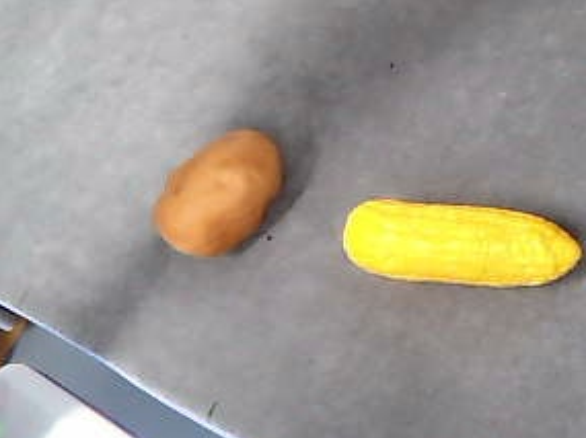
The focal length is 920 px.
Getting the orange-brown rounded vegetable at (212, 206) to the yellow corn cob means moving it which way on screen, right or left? Right.
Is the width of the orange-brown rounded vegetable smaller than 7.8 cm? Yep.
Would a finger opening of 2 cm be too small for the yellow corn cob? Yep.
